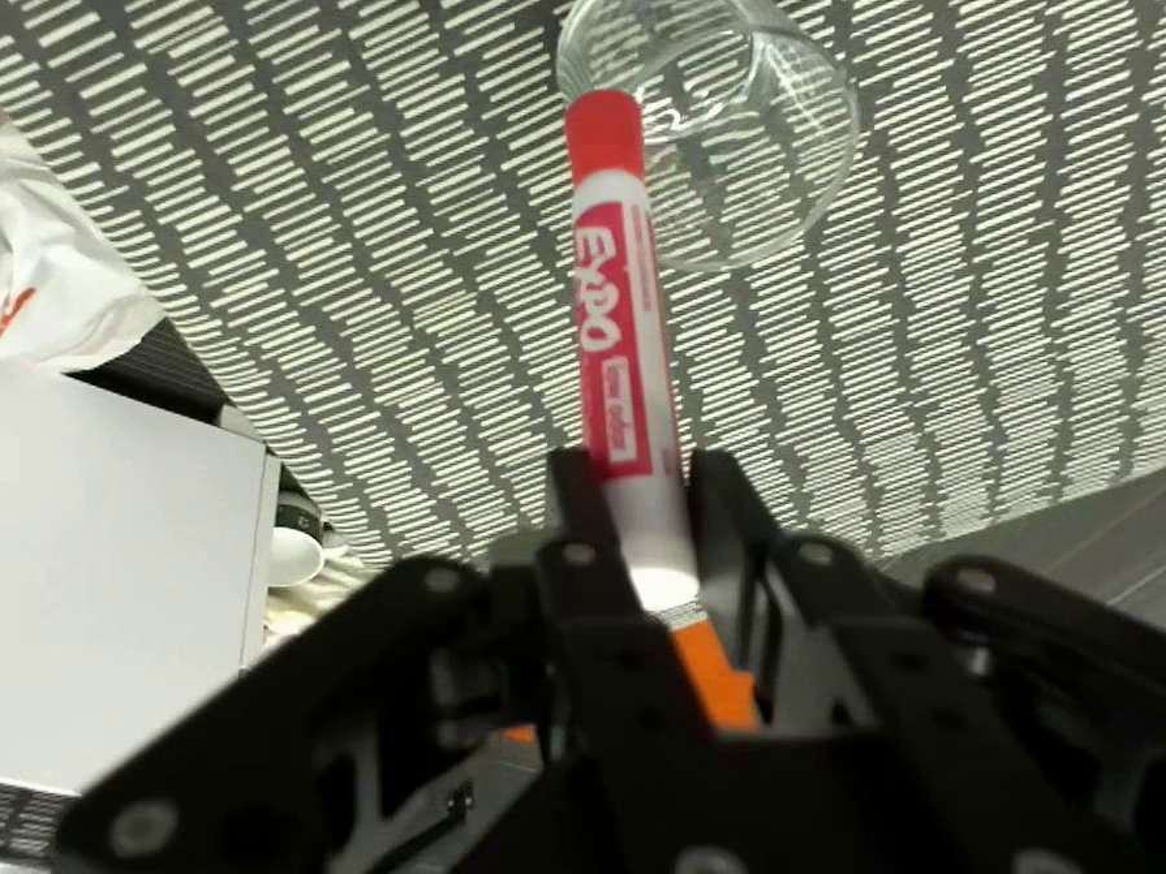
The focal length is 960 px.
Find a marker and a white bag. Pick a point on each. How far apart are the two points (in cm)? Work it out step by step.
Marker: pixel (628, 407), depth ≈ 17.4 cm
White bag: pixel (8, 285), depth ≈ 82.8 cm
Offset across the image ≈ 43.9 cm
Depth offset = 82.8 − 17.4 = 65.4 cm
Straight-line distance = √(offset across the image² + depth offset²) = √(43.9² + 65.4²) = 78.8 cm
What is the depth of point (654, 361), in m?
0.181
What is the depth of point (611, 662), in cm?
9.7
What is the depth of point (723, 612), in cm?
14.5
